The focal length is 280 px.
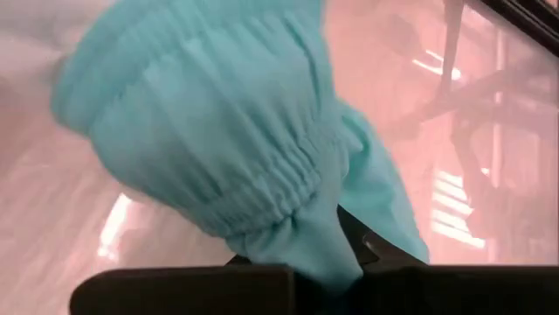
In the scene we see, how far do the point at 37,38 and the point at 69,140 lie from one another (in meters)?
0.09

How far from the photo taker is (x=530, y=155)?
0.41 meters

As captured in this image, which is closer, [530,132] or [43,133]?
[43,133]

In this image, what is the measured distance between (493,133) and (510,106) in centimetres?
6.4

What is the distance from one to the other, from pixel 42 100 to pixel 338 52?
285 millimetres

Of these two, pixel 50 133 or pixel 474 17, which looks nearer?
pixel 50 133

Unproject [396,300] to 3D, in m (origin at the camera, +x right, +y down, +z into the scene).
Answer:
(0.017, 0.021, 0.042)

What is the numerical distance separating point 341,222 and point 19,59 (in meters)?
0.28

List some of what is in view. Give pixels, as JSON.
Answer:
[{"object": "teal cloth", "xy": [253, 175]}]

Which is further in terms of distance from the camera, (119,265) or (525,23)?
(525,23)

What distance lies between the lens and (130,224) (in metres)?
0.22

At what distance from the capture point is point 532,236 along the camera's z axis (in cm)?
37.3

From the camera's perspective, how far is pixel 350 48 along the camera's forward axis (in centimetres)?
33.5

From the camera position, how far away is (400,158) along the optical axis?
0.33 meters

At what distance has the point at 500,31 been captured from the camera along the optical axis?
439 mm

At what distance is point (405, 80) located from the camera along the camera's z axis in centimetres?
35.5

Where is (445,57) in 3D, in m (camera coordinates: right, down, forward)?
(0.227, -0.142, 0.388)

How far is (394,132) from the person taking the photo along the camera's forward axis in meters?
0.33
